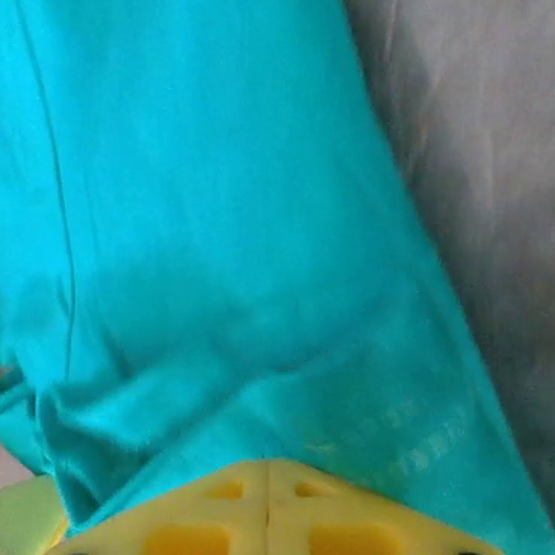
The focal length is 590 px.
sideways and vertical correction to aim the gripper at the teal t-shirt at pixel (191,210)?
Roughly 1.5 cm to the left and 3.4 cm up.
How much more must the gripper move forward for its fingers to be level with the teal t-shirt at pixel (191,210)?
3.4 cm or so.
